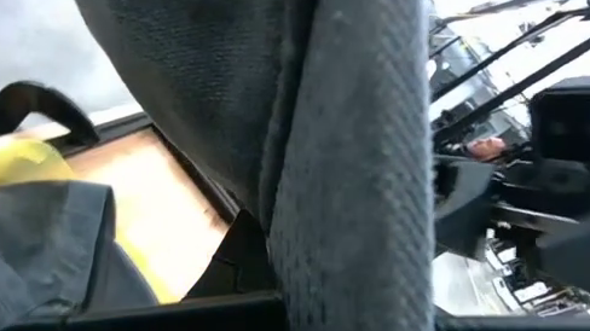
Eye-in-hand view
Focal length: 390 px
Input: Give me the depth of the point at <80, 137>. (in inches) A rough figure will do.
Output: About 16 in
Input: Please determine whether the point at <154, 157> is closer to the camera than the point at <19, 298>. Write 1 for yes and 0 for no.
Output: 0
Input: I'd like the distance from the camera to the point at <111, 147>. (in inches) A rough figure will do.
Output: About 19 in
